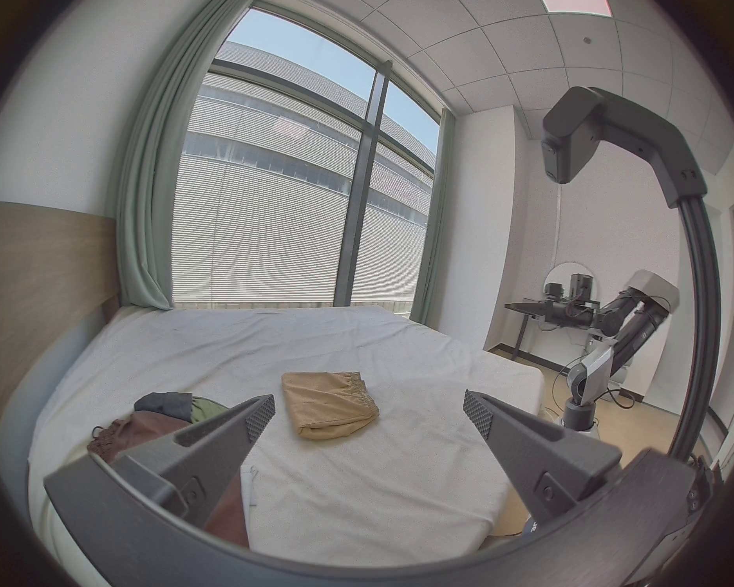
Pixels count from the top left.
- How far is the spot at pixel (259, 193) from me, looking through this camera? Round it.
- 1.2 m
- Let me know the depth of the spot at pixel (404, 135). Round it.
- 1.9 m
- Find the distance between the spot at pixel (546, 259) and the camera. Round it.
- 2.0 m
